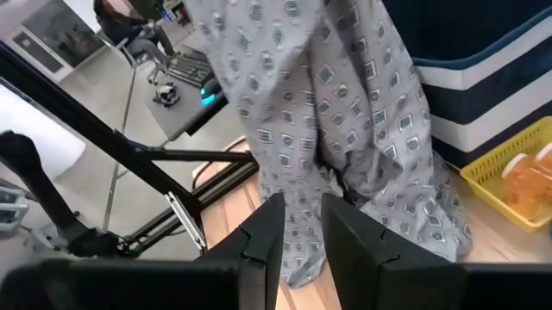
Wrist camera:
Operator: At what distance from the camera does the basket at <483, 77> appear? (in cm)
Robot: 30.4
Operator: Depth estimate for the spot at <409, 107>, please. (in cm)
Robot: 30.8
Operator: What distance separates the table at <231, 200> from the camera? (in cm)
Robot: 71.0
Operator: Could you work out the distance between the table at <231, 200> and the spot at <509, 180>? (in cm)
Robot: 55.1
